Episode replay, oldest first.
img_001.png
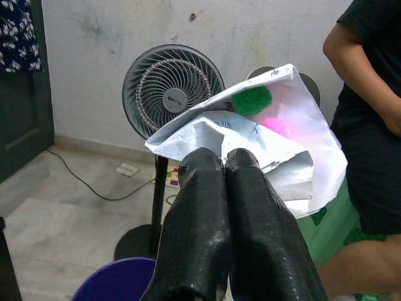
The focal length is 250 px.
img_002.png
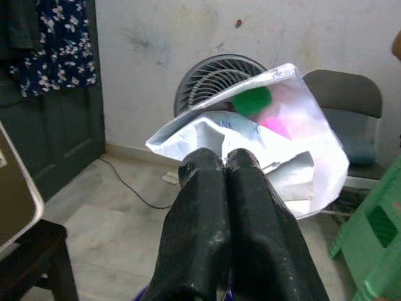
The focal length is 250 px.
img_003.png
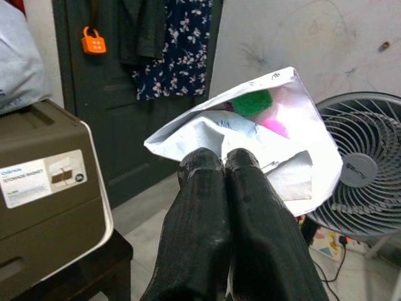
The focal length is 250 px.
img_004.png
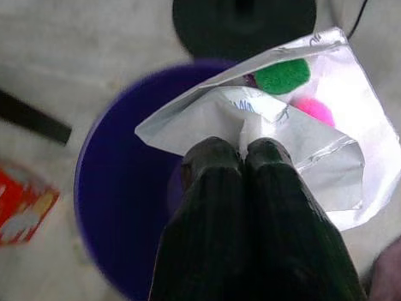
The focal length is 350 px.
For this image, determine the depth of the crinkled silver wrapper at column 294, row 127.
12.3 cm
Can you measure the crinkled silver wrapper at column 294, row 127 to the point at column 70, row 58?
65.4 cm
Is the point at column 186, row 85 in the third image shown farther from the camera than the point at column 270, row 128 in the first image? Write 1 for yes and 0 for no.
1
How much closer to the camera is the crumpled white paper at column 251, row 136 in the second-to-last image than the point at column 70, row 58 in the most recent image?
55.1 cm
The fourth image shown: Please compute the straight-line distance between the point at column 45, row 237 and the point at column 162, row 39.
43.1 cm
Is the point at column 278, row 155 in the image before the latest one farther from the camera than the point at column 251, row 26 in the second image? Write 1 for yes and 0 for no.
0
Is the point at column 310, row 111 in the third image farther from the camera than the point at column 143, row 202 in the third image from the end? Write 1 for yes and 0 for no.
0
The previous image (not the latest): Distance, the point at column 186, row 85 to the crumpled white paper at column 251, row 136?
100.6 cm
